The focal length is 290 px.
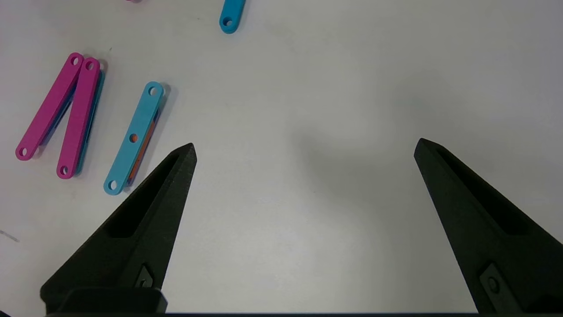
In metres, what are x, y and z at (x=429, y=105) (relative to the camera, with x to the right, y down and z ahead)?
(0.125, -0.049, 0.244)

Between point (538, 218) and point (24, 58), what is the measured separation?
0.533 m

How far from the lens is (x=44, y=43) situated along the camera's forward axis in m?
0.325

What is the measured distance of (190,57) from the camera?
290 millimetres

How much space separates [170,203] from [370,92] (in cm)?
21.0

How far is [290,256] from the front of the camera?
0.251 meters

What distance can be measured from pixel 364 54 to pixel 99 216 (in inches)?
12.02

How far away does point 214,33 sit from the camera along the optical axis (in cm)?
28.8

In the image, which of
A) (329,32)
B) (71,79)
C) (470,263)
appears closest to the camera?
(470,263)

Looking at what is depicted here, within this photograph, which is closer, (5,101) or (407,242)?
(407,242)

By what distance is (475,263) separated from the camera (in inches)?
3.30

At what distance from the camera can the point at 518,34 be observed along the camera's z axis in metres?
0.238

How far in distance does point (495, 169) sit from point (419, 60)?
11.0 centimetres

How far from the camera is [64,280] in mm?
64

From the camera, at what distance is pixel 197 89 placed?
285mm

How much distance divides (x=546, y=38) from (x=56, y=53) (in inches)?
18.90

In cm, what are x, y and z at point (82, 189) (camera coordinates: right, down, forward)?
(-21.2, 2.8, 29.8)

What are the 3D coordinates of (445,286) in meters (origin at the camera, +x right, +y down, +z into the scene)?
(0.129, 0.099, 0.227)

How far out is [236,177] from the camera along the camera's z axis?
268mm

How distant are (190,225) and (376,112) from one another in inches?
7.87

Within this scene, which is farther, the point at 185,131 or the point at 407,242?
the point at 185,131

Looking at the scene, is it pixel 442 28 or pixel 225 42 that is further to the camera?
pixel 225 42

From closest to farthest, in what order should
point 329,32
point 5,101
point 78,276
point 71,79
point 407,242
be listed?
point 78,276, point 407,242, point 329,32, point 71,79, point 5,101
